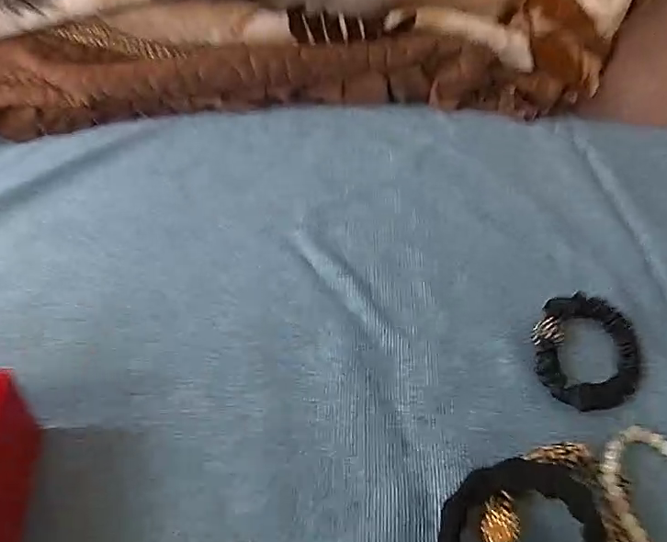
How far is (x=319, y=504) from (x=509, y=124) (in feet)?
1.024

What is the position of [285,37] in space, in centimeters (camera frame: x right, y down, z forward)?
(-3.5, -16.5, 37.1)

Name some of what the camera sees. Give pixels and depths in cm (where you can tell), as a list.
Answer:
- black scrunchie (519, 532)
- red tray (5, 459): 15.8 cm
- blue bedsheet (288, 310): 23.7 cm

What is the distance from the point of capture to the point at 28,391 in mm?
205

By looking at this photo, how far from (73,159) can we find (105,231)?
0.326 ft

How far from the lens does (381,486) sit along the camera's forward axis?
17.6 centimetres

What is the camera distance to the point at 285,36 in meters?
0.370

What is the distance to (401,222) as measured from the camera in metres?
0.284

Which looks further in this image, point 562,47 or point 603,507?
point 562,47

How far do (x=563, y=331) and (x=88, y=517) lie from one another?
20.1cm

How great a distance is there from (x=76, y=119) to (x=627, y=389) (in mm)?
405

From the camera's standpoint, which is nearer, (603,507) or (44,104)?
(603,507)

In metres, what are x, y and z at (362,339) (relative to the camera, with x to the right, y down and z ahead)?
(0.012, 0.027, 0.224)

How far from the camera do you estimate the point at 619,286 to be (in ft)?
0.832

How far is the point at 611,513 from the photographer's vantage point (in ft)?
0.526

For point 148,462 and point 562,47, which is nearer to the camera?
point 148,462

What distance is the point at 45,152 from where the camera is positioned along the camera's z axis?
1.183ft

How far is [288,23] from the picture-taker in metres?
0.365
